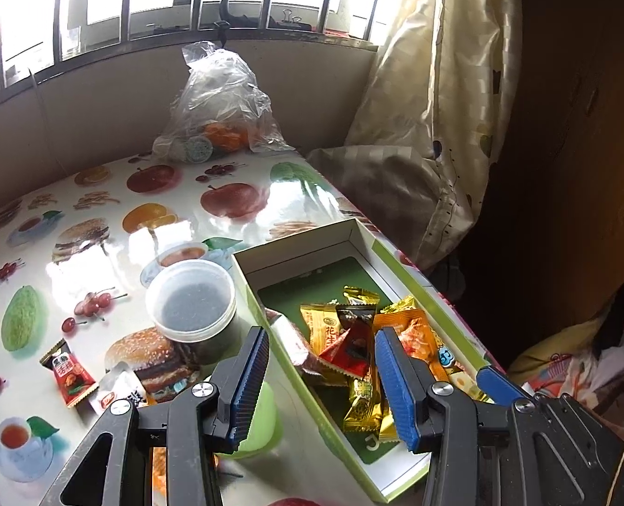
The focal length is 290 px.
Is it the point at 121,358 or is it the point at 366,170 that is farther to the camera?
the point at 366,170

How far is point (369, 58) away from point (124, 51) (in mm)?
562

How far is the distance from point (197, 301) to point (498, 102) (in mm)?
658

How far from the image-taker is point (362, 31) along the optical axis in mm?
564

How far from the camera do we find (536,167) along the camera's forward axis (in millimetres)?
612

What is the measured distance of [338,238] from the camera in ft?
1.084

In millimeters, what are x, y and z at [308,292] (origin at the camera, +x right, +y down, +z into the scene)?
(-3, 39, 283)

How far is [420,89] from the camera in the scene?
1.945 ft

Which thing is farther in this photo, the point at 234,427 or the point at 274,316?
the point at 274,316

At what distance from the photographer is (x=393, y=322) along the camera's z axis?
9.55 inches

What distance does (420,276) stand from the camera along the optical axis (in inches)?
12.77

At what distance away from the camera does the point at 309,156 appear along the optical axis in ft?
2.231

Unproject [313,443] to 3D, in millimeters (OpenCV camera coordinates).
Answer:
(0, 146, 185)

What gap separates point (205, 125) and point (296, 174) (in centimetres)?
17.1

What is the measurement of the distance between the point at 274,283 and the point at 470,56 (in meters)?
0.605

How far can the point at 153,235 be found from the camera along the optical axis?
312 mm

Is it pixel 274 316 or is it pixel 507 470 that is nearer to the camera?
pixel 507 470

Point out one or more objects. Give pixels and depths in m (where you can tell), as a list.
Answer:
- dark red packet [352, 347]: 0.210 m
- white packet [119, 392]: 0.177 m
- green-rimmed cardboard box [385, 252]: 0.295 m
- lidded plastic jar [193, 305]: 0.192 m
- clear plastic bag [219, 103]
